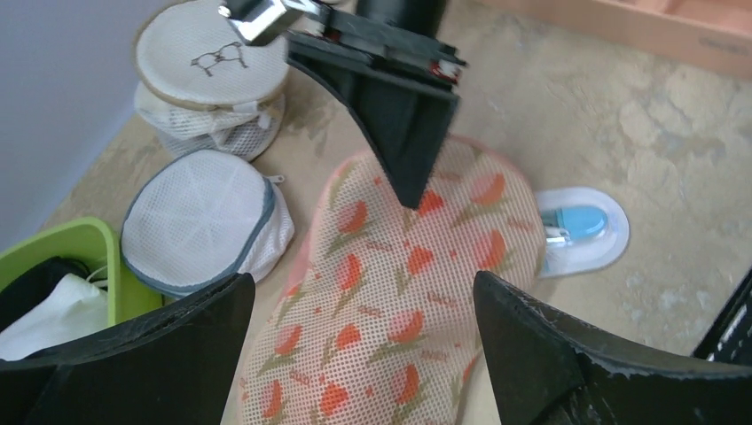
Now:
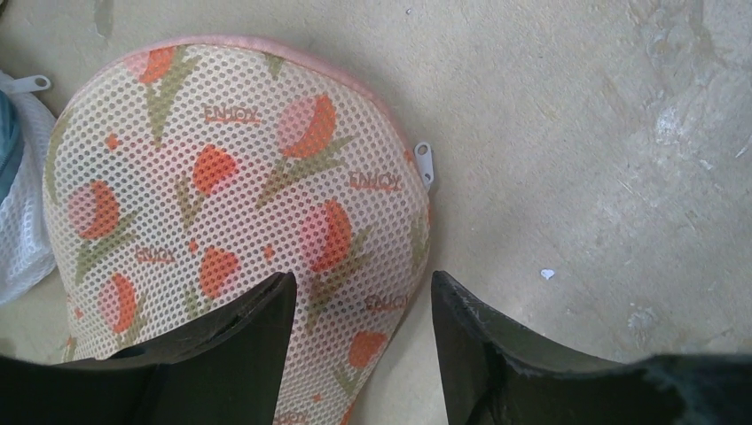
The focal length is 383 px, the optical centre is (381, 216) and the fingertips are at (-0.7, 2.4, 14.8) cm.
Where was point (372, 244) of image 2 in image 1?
[515, 258]
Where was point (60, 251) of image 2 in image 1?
[322, 238]
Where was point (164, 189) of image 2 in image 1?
[396, 210]
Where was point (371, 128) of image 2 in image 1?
[522, 196]
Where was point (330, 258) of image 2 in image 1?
[490, 262]
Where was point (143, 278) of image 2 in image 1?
[368, 258]
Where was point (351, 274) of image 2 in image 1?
[501, 272]
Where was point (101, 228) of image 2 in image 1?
[351, 227]
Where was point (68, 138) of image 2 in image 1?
[352, 176]
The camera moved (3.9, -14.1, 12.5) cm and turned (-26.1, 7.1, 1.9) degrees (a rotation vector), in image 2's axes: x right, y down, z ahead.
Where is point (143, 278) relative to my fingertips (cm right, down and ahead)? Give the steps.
Match in image 1: (368, 258)
Lens distortion: small
Without the rotation = (368, 258) rotated by (26.1, -7.1, -1.9) degrees = (315, 78)
Shift in y = 78 − 278 = -200 px
Pixels from centre = 78 − 216 = -138 px
Depth = (focal length × move down − pixels from centre × move ahead) ÷ shift = (383 × (-14.1) − (-138) × 12.5) ÷ (-200) = (-5400.3 − (-1725)) ÷ (-200) = -3675.3 ÷ (-200) = 18.4 cm
Right of the camera ≈ -11.6 cm
Down from the camera ≈ 3.0 cm
From the fingertips = (right, down, depth) − fingertips = (-11.6, 3.0, 18.4) − (-0.7, 2.4, 14.8) = (-10.9, 0.6, 3.6) cm
Between the fingers? no
